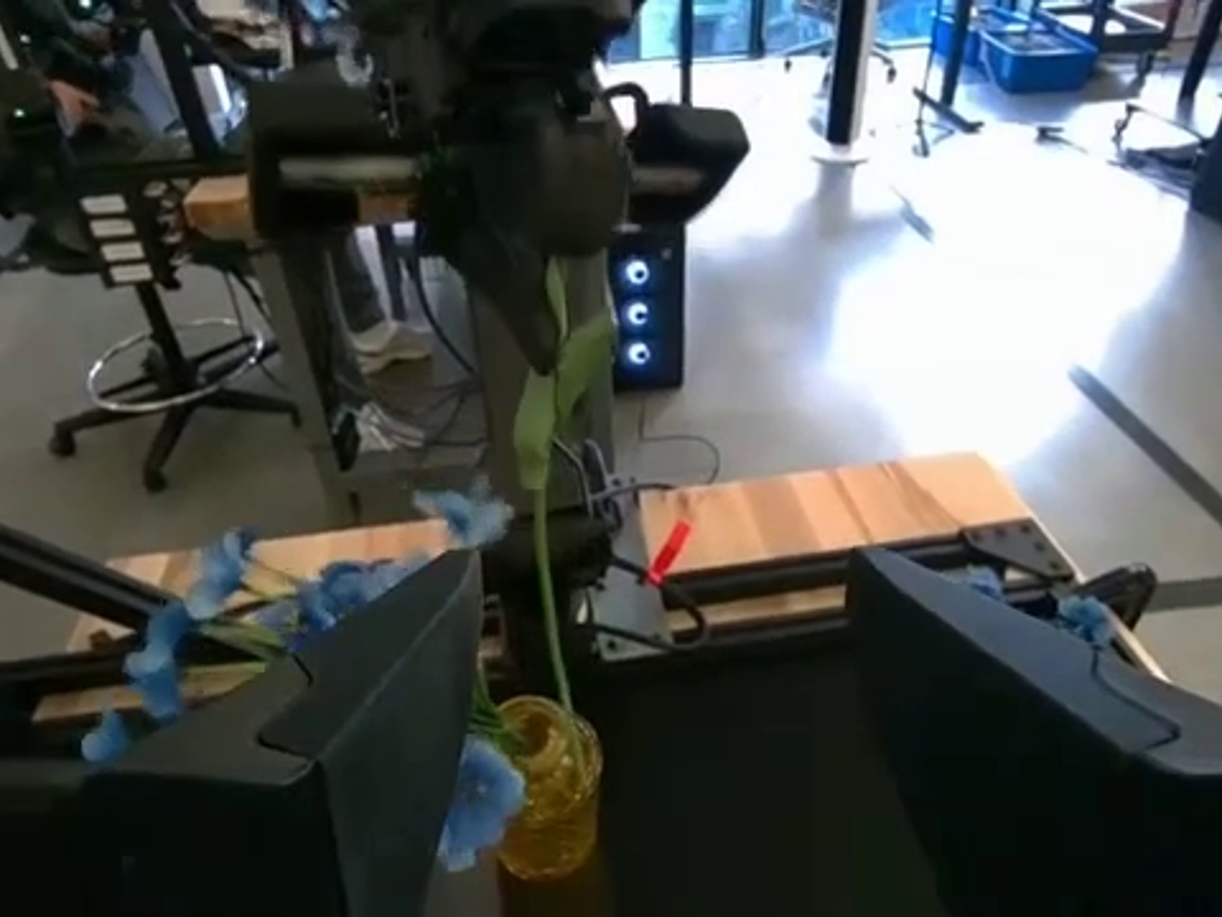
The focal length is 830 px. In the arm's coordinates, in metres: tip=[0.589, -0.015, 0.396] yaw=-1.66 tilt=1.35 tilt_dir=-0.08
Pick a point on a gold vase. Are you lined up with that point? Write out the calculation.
Gold vase: at (546, 849)
Going straight down, the gripper lands: below the picture
Error right in the picture ≈ -0.058 m
Error up in the picture ≈ 0.167 m
Picture right, in the arm's axes = (cos(yaw), sin(yaw)) = (cos(-1.66), sin(-1.66)) = (-0.089, -0.996)
Picture up, in the arm's axes = (-sin(yaw), cos(yaw)) = (0.996, -0.089)
Move = error right × picture right + error up × picture up = -0.058 × (-0.089, -0.996) + 0.167 × (0.996, -0.089) = (0.171, 0.043) m
Target = tip + move = (0.589, -0.015) + (0.171, 0.043) = (0.760, 0.028) m
Distance to move = √(0.171² + 0.043²) = 0.176 m
Lined up (within 0.02 m)? 0.176 ≥ 0.02, so no
